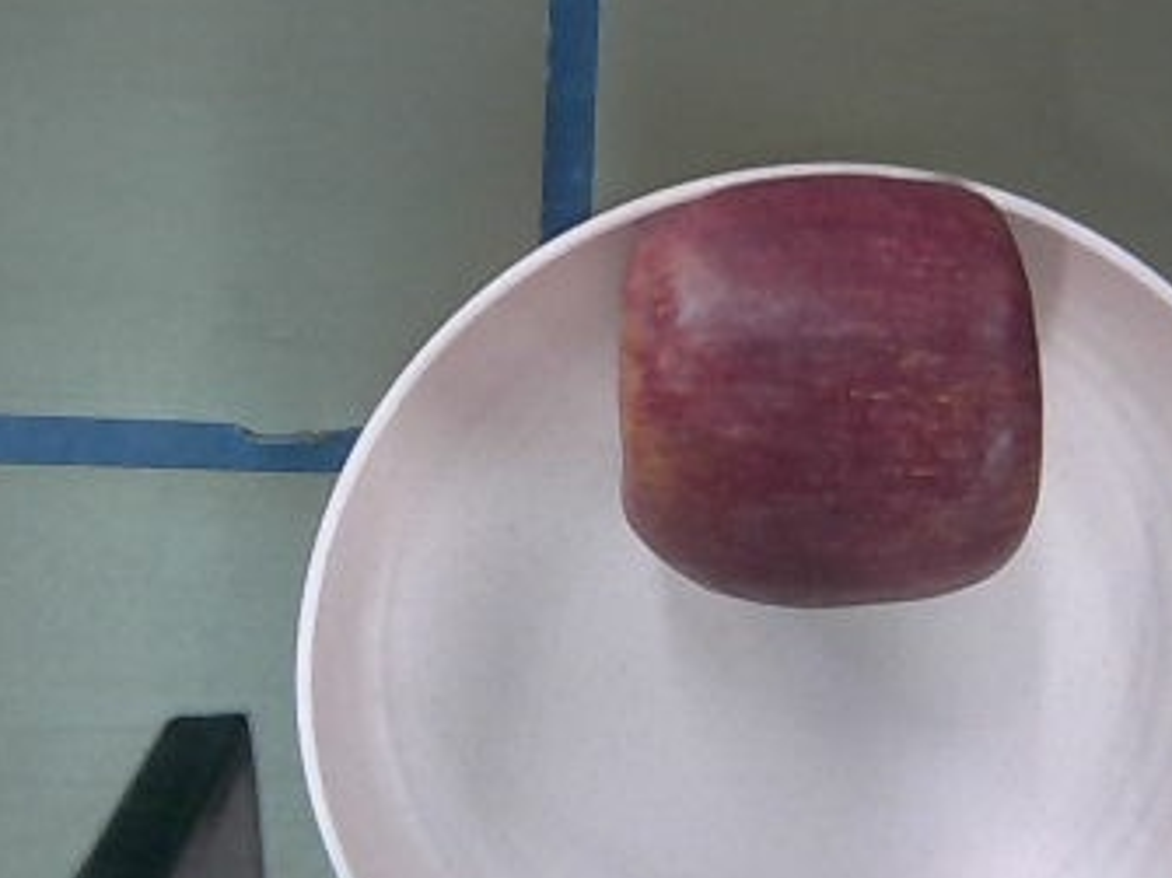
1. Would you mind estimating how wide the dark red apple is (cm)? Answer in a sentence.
The dark red apple has a width of 6.4 cm.
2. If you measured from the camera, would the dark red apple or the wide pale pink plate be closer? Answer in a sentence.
Comparing how far the dark red apple and the wide pale pink plate are from the camera, the nearer is the dark red apple.
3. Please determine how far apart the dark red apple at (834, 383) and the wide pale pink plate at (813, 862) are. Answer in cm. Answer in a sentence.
The Euclidean distance from the dark red apple to the wide pale pink plate measures 13.5 cm.
